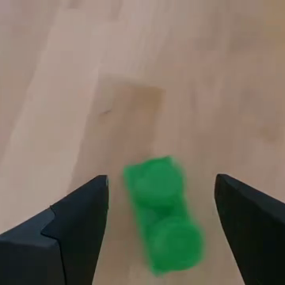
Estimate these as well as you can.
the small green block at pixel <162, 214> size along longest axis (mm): 59
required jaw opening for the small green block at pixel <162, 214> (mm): 29
